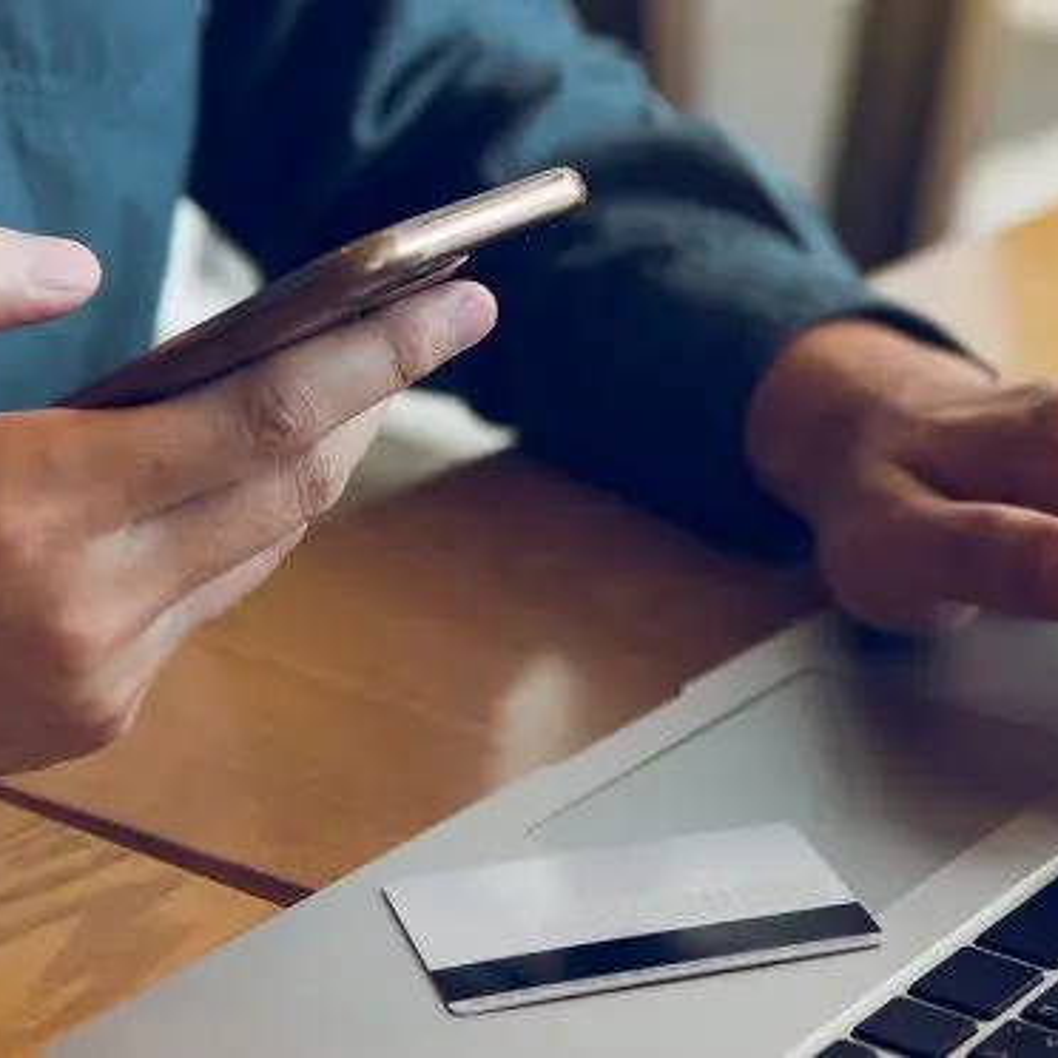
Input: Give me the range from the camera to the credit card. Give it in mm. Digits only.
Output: 922
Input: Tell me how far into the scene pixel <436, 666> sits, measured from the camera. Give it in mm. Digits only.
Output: 1105
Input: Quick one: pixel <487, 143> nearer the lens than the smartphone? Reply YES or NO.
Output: NO
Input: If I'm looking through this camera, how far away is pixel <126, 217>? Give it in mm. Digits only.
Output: 1307
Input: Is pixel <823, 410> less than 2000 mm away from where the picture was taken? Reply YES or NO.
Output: YES
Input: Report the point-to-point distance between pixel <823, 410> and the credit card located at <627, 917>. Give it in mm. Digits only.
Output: 297
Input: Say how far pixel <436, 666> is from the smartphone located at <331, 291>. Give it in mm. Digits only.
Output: 284
